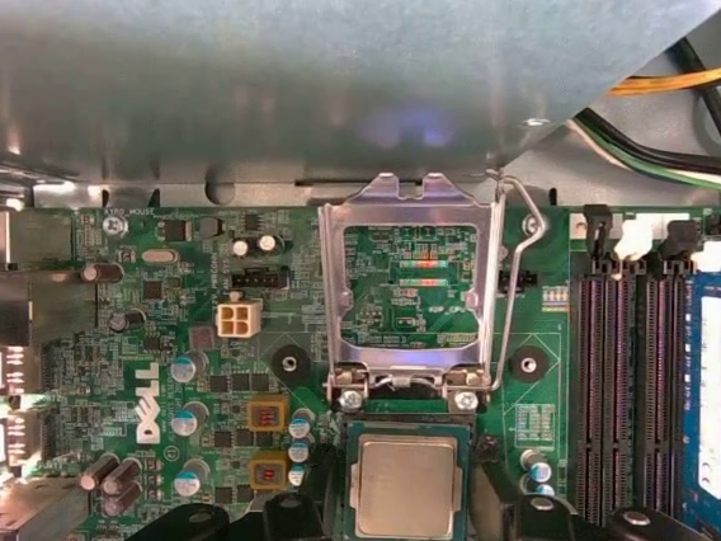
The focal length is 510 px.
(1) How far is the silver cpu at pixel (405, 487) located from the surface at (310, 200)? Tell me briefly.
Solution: 9.3cm or so.
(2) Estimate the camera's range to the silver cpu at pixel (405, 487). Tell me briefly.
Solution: 14.9cm.
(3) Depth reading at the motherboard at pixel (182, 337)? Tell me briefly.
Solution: Depth: 16.1cm.
